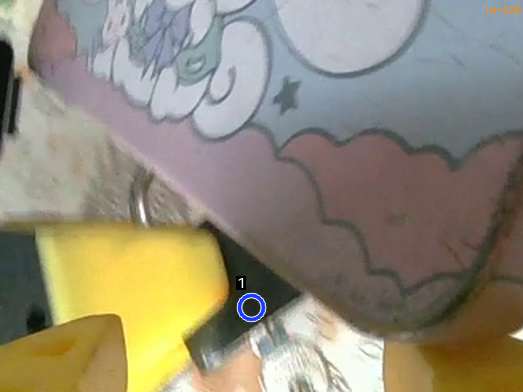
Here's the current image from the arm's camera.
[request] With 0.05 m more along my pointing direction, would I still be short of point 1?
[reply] no
